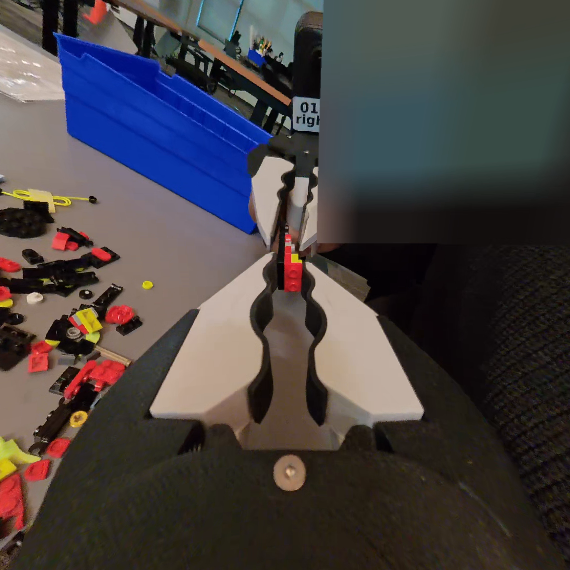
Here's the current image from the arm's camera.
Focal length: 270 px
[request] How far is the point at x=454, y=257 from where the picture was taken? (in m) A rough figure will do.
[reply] 0.24
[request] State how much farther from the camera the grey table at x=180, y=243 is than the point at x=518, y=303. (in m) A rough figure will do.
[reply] 0.15
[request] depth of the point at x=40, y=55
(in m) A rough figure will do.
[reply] 0.51
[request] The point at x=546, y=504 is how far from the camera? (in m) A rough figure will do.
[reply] 0.11
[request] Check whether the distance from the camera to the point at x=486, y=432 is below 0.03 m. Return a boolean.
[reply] False
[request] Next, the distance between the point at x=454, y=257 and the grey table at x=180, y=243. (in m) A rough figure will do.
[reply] 0.28
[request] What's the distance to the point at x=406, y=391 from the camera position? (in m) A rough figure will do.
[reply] 0.07
